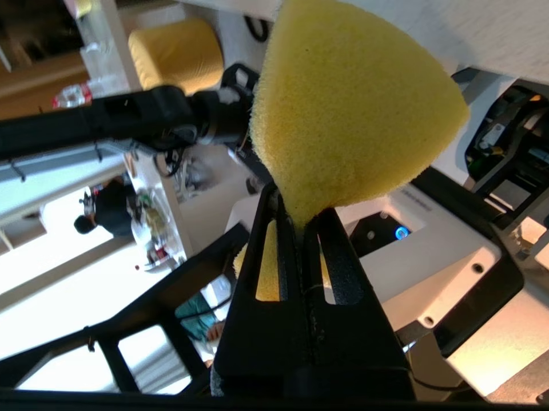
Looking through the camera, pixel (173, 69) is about 211.7 centimetres away.
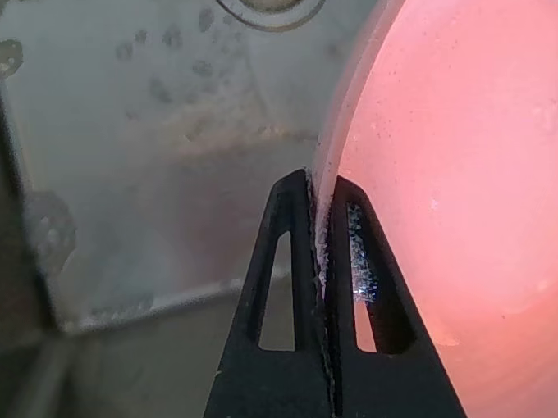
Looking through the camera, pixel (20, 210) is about 39.5 centimetres away.
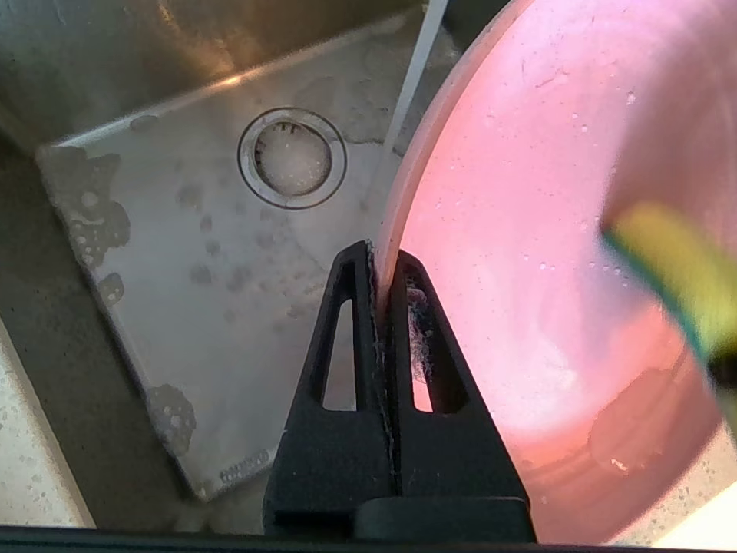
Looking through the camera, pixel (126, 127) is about 49.5 centimetres away.
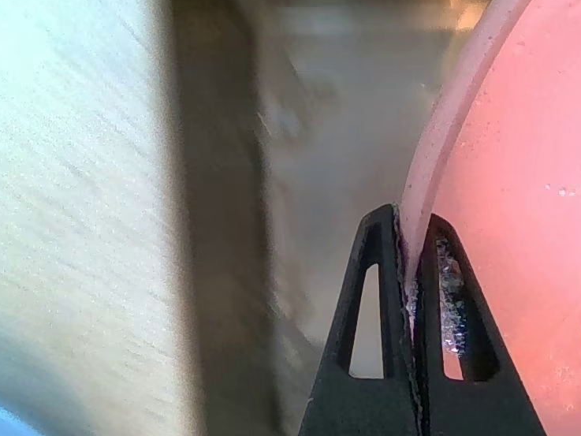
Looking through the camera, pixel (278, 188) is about 45.9 centimetres away.
